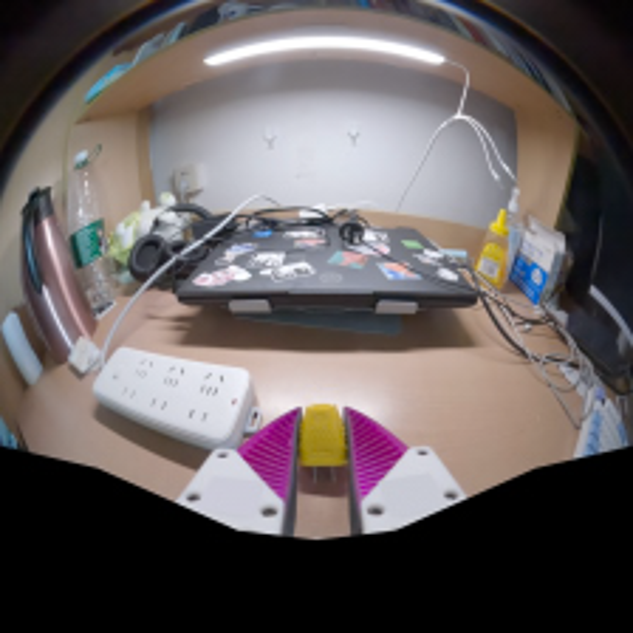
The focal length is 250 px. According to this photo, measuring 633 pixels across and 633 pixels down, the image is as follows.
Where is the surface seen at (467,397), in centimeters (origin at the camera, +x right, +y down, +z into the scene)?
(15.0, 8.1, 20.3)

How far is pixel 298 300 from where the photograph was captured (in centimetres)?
24.9

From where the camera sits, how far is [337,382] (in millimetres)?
228

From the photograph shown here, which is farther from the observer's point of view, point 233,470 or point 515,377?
point 515,377

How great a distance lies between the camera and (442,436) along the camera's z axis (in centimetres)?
17.3

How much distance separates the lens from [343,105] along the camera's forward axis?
45.4 centimetres

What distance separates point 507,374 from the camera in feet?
0.720

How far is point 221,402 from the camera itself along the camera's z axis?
172 millimetres

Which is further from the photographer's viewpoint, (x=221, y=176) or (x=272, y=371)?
(x=221, y=176)

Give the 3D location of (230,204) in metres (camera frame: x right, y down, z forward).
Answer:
(-0.252, -0.323, 0.638)

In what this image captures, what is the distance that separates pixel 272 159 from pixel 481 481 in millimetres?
746

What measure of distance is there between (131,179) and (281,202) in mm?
444

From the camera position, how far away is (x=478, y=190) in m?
0.539

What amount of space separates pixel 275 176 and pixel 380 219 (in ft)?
1.052

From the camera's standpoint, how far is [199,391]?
179 millimetres

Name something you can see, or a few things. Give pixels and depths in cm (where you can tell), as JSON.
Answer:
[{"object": "white cable", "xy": [187, 250]}, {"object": "dark laptop", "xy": [320, 269], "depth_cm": 28.2}, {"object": "small yellow block", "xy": [323, 433], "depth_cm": 13.1}, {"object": "yellow bottle", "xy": [498, 247], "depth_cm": 33.1}, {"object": "power strip", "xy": [182, 394], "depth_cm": 17.5}]

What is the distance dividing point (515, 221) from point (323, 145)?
495mm

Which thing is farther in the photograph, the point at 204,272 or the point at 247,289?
the point at 204,272
